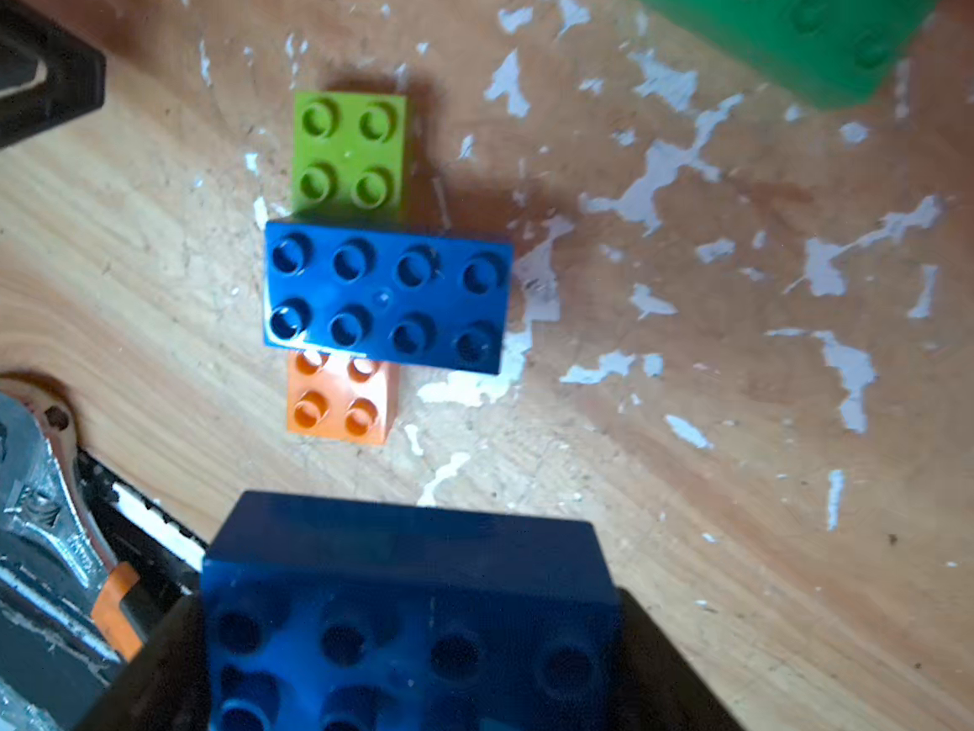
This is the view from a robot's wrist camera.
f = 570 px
Question: Which of the carried blue brick located at x=409, y=595 or the seated blue brick located at x=384, y=297 could a straight wire from the camera reach using the shorter length?
Answer: the carried blue brick

Question: Discarding the one that sits lower in the picture, which of the orange four-stud brick located at x=342, y=402 or the lime four-stud brick located at x=350, y=154 is kept?
Answer: the lime four-stud brick

